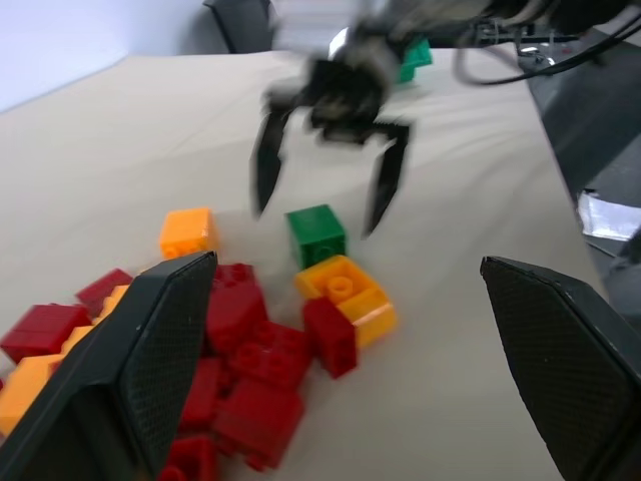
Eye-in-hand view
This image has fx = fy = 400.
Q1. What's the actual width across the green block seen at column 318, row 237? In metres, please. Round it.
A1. 0.03 m.

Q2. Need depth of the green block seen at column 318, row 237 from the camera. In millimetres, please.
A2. 246 mm.

